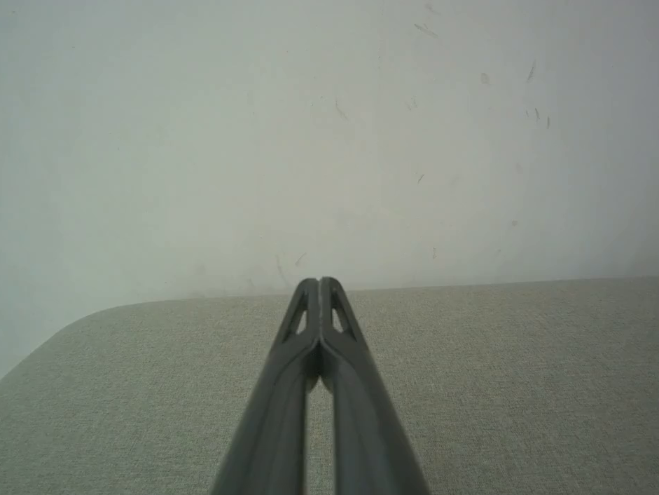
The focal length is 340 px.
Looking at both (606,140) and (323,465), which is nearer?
(323,465)

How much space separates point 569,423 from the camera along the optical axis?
0.770 feet

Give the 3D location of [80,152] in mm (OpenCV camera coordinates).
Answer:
(-369, -141, 497)

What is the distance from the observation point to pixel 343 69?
44.0 centimetres

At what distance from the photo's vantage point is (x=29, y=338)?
2.148 feet

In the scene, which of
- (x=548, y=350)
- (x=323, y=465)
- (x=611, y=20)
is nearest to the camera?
(x=323, y=465)

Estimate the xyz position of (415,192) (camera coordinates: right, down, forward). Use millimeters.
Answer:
(127, -82, 510)

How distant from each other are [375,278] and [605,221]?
0.366m

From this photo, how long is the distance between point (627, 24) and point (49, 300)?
3.226 feet

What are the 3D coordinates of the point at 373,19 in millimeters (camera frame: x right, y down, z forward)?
(54, -282, 413)

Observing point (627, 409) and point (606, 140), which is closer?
point (627, 409)

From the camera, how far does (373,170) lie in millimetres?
497

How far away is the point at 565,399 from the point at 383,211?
333 millimetres

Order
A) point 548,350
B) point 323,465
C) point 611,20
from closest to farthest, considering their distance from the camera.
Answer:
point 323,465 → point 548,350 → point 611,20

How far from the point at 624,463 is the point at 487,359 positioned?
0.110m

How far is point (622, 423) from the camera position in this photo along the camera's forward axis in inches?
9.00

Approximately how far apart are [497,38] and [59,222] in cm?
69.8

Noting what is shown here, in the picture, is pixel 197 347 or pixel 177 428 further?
pixel 197 347

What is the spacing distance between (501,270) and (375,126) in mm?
312

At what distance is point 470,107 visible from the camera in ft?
1.490

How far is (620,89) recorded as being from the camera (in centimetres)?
43.5

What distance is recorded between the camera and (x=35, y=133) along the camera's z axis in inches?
19.15

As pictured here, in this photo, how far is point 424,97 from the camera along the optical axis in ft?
1.480
